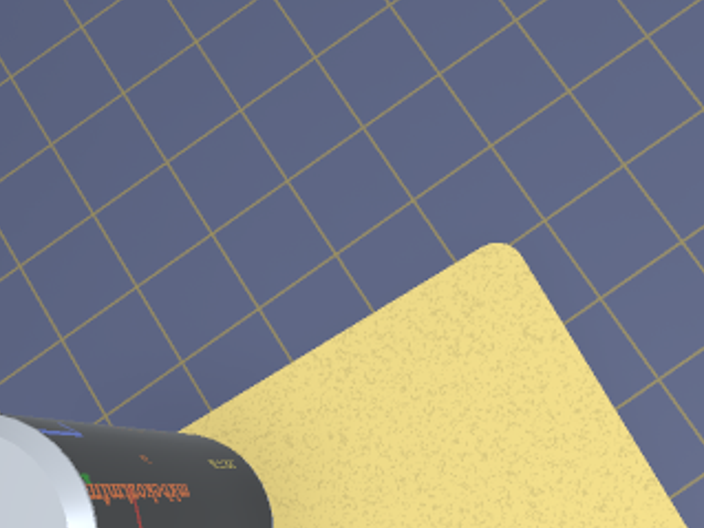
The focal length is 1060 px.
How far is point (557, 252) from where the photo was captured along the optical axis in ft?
1.131

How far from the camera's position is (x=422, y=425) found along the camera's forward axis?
1.128 ft

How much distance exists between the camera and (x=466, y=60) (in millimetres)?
367

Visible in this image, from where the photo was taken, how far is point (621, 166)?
34.5cm

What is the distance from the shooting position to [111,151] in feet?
1.297

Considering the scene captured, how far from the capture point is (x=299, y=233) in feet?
1.214
